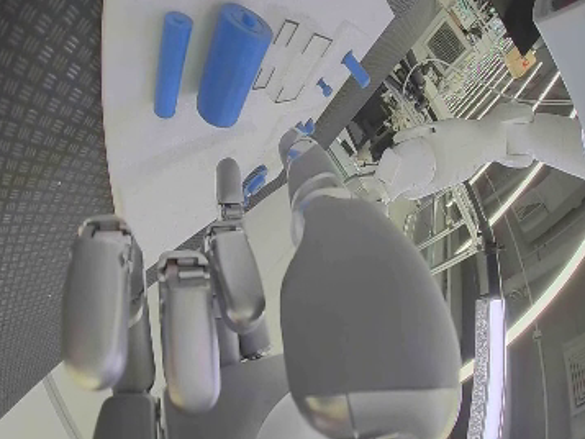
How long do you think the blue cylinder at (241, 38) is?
6.1 cm.
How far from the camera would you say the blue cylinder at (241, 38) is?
9.8 cm.
